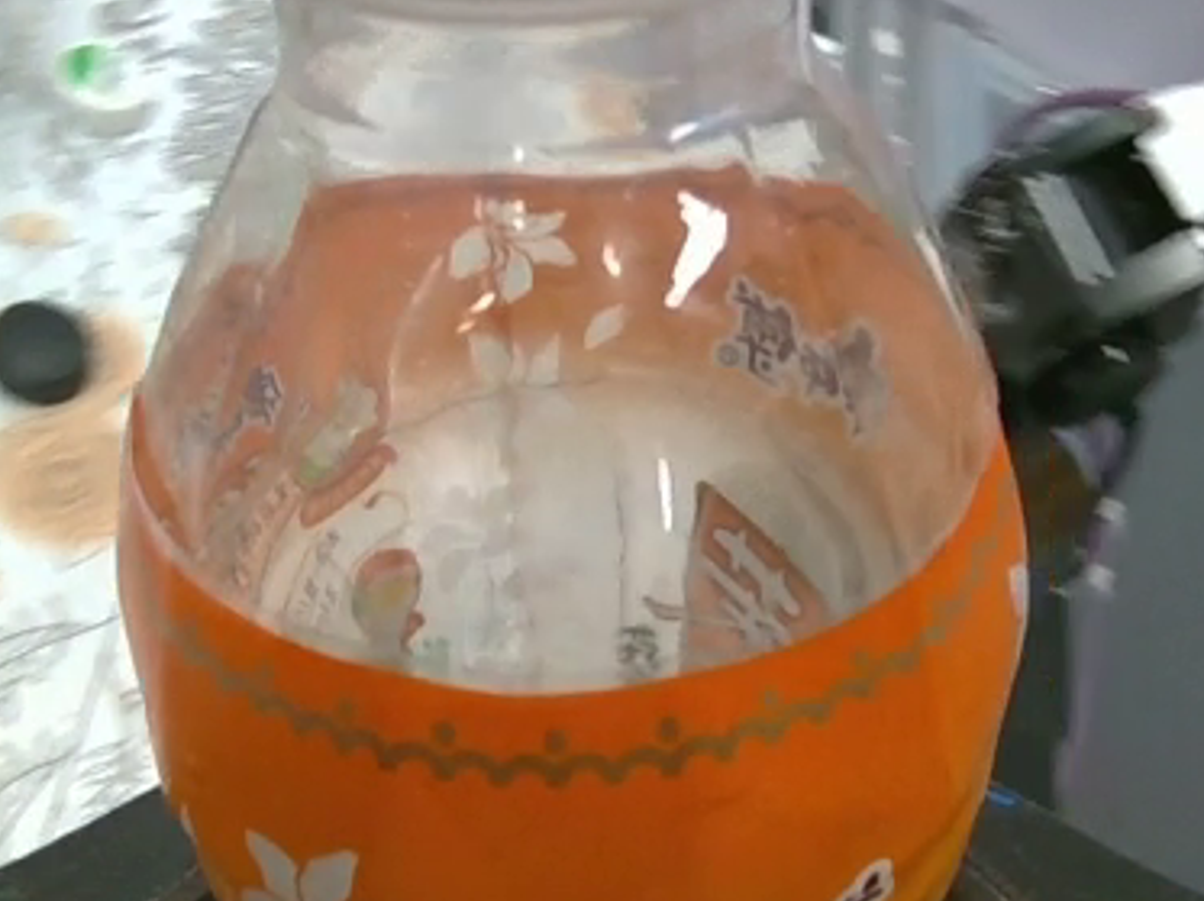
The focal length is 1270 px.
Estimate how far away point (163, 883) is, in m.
0.082
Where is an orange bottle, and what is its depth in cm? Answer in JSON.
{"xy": [576, 531], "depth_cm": 6.4}
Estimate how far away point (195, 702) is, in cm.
6.9
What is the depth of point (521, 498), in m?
0.065
